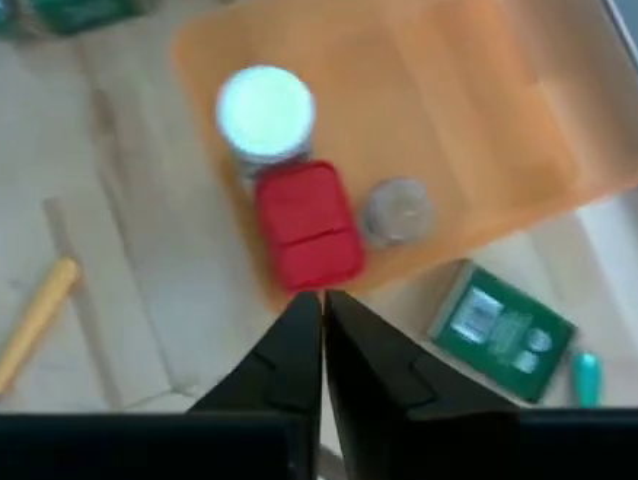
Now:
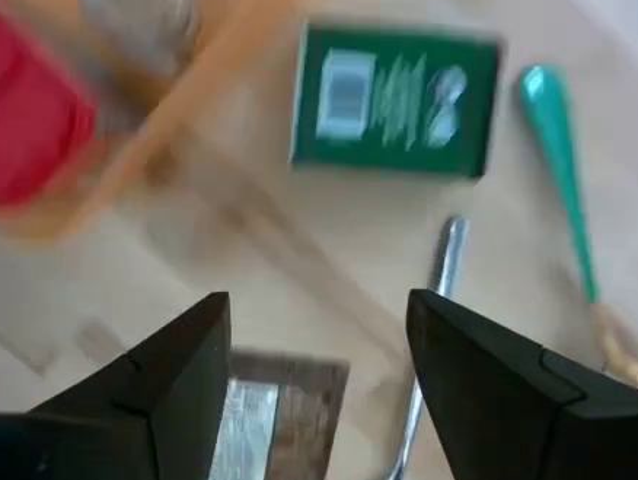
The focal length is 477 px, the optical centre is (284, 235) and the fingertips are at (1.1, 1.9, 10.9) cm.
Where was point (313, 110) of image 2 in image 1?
[457, 315]
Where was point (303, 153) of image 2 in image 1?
[441, 336]
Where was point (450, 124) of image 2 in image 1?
[531, 364]
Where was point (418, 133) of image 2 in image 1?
[510, 359]
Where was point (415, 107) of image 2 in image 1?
[516, 344]
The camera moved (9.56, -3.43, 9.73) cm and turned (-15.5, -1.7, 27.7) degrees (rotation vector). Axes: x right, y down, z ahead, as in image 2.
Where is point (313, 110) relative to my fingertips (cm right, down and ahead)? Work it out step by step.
Match in image 1: (457, 315)
Lens distortion: small
With the camera's turn undone = (457, 315) rotated by (15.5, 1.7, -27.7) degrees = (462, 95)
Shift in x = 462 − 313 = 149 px
Pixels from centre = 462 − 284 = 178 px
Depth = (focal length × move right − pixels from centre × move ahead) ÷ shift = (477 × 9.56 − 178 × 9.73) ÷ 149 = (4560.12 − 1731.94) ÷ 149 = 2828.18 ÷ 149 = 19.0 cm
Right of the camera = (x − centre x) × depth ÷ focal length = (313 − 284) × 19.0 ÷ 477 = 1.2 cm
Down from the camera = (y − centre y) × depth ÷ focal length = (110 − 235) × 19.0 ÷ 477 = -5.0 cm
Offset = (right, down, depth) − fingertips = (1.2, -5.0, 19.0) − (1.1, 1.9, 10.9) = (0.1, -6.9, 8.1) cm
Between the fingers? no
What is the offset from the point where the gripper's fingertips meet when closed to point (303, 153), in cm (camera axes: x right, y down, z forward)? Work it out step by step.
Match in image 1: (441, 336)
Lens distortion: small
With the camera's turn undone = (441, 336) rotated by (15.5, 1.7, -27.7) degrees = (455, 122)
Shift in x = 455 − 303 = 152 px
Pixels from centre = 455 − 284 = 171 px
Depth = (focal length × move right − pixels from centre × move ahead) ÷ shift = (477 × 9.56 − 171 × 9.73) ÷ 152 = (4560.12 − 1663.83) ÷ 152 = 2896.29 ÷ 152 = 19.1 cm
Right of the camera = (x − centre x) × depth ÷ focal length = (303 − 284) × 19.1 ÷ 477 = 0.8 cm
Down from the camera = (y − centre y) × depth ÷ focal length = (153 − 235) × 19.1 ÷ 477 = -3.3 cm
Offset = (right, down, depth) − fingertips = (0.8, -3.3, 19.1) − (1.1, 1.9, 10.9) = (-0.3, -5.2, 8.2) cm
Between the fingers? no
